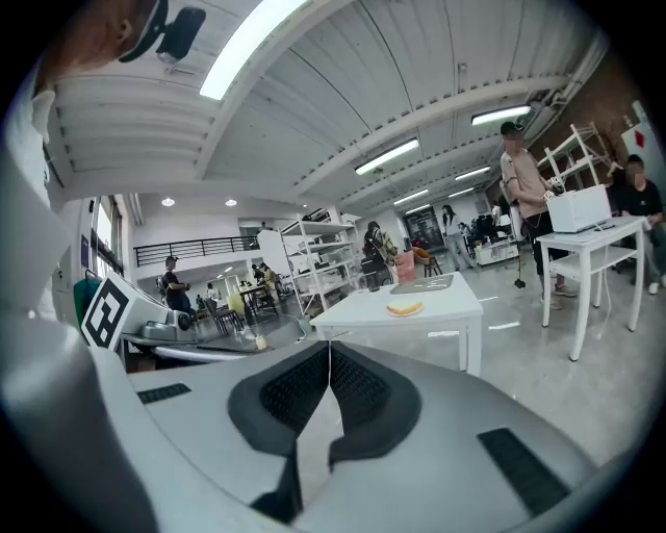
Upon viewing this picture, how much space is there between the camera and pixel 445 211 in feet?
10.72

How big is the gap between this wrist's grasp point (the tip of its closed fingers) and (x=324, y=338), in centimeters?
90.2

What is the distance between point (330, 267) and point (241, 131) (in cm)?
248.2

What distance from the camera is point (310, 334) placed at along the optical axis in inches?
100.54

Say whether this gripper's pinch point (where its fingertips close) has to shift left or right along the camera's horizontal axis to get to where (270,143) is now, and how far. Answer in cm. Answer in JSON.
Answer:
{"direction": "left", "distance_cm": 91.8}

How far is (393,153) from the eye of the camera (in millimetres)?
2277

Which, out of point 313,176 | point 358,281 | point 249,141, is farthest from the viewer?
point 358,281

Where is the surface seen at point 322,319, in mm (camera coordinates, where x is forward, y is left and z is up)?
(879, 60, -318)

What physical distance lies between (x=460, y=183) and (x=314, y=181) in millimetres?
5168

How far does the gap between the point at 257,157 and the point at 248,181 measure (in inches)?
24.70

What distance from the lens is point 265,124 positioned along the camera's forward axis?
1555 millimetres

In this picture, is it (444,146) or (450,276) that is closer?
(450,276)

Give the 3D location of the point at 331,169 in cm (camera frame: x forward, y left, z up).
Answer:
(271.7, 1.8, 180.0)

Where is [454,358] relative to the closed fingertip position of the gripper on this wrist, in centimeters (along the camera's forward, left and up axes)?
(92.6, -105.6, -76.1)

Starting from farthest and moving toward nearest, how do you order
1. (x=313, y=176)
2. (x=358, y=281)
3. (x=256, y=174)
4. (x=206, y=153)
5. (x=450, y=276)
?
(x=358, y=281) → (x=313, y=176) → (x=256, y=174) → (x=206, y=153) → (x=450, y=276)

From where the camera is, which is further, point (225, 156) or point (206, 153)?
point (225, 156)

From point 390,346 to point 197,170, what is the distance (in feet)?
11.07

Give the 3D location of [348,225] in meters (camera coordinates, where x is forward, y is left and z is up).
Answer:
(3.872, -0.394, 0.974)

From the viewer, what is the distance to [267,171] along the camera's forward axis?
2.54 metres

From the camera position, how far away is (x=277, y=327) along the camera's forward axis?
2569 mm

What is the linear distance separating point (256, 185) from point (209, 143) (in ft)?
4.83

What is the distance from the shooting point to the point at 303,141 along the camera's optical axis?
2075 millimetres

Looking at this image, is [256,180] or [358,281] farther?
[358,281]

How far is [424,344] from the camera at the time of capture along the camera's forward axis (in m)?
1.42

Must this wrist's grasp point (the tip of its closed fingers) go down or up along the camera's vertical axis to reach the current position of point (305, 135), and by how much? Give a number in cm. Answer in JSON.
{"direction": "up", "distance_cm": 199.7}

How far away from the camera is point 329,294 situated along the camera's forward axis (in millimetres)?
3024

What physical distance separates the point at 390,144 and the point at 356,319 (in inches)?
131.60
